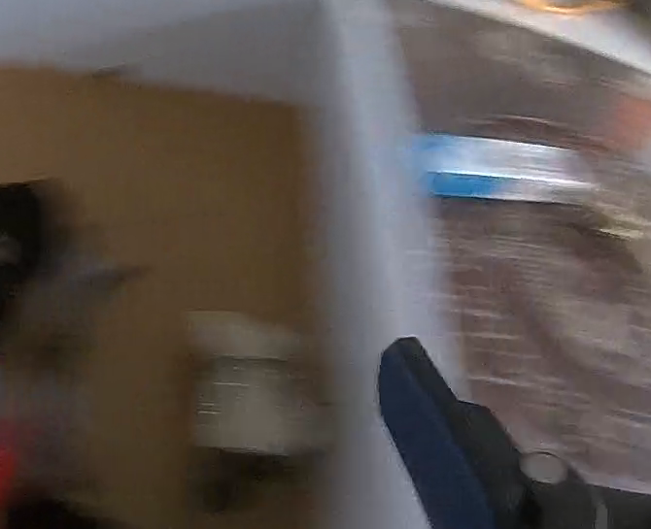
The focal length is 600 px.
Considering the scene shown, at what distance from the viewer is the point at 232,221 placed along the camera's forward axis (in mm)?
340

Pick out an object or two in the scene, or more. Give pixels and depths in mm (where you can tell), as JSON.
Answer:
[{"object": "white-walled box", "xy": [351, 195]}, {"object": "round patterned mat", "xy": [594, 282], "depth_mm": 396}, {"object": "blue-and-white pack", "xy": [496, 171], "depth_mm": 391}]

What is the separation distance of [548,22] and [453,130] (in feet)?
6.118

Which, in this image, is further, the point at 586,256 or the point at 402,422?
the point at 586,256

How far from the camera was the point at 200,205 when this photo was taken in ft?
1.118

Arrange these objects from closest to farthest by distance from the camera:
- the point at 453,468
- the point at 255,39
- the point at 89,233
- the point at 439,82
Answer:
the point at 453,468
the point at 89,233
the point at 255,39
the point at 439,82

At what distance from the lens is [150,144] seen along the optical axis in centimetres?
36.0

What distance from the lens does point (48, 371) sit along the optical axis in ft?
0.838

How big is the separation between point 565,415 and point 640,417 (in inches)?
2.58

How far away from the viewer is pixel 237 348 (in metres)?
0.284

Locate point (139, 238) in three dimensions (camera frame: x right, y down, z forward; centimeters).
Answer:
(-10.1, -1.4, 31.6)

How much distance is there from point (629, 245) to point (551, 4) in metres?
2.041

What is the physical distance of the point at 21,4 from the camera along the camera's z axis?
0.335 meters

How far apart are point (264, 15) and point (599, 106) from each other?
14.92 inches

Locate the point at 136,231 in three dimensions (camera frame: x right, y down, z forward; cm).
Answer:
(-10.3, -1.7, 31.8)

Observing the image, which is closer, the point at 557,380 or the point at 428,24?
the point at 557,380

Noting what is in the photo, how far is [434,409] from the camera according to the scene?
0.327 ft

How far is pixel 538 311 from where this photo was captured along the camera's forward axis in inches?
14.34
